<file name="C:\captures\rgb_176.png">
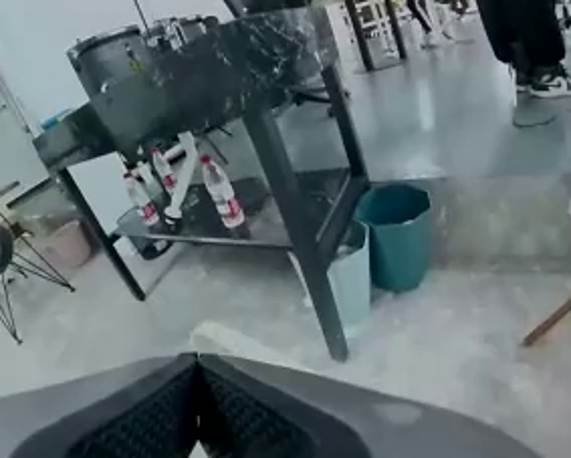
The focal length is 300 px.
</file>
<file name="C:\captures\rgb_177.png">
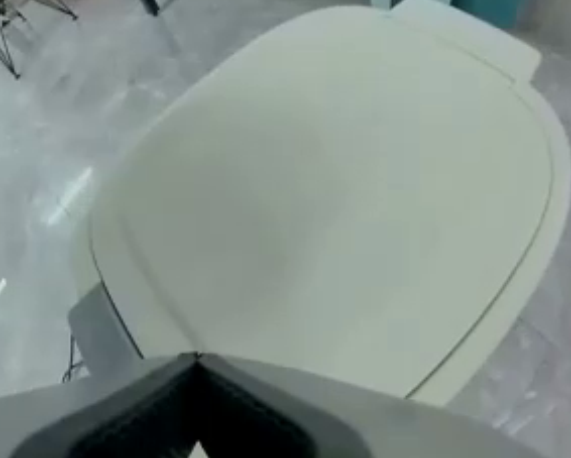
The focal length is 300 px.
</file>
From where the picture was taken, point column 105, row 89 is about 3 ft away.
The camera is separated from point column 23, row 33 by 4 ft.
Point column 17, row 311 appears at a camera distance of 2 ft.
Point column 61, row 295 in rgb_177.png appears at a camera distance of 2 ft.
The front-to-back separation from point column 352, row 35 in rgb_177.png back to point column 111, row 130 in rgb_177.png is 2 ft.
